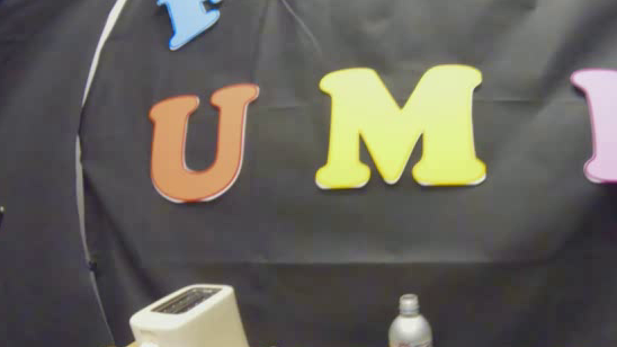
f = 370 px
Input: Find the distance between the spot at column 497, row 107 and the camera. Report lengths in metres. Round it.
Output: About 0.68 metres.
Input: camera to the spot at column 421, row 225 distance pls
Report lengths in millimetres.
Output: About 711 millimetres.
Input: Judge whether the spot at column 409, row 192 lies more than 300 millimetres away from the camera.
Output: Yes.
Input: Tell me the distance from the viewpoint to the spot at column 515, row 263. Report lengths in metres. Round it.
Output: About 0.63 metres.
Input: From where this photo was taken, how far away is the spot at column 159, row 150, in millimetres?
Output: About 891 millimetres.
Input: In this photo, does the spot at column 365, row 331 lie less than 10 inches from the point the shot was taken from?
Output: No.
